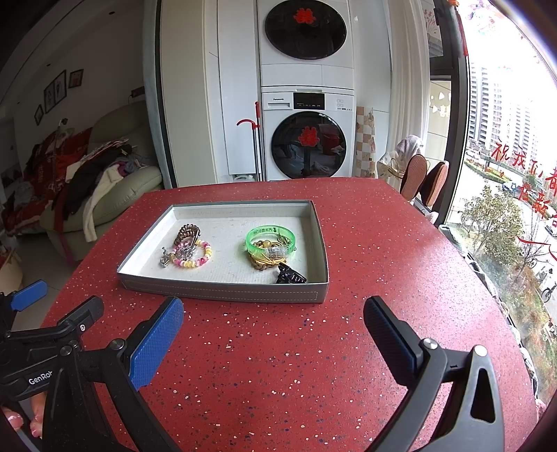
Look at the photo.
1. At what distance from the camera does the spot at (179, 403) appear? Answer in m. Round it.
0.14 meters
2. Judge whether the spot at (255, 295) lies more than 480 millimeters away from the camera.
no
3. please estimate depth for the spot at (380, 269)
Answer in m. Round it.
0.28 meters
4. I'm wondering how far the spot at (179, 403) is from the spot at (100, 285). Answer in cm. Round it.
25 centimeters
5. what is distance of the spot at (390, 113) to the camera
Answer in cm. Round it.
122 centimeters
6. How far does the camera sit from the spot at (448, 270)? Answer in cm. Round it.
26 centimeters
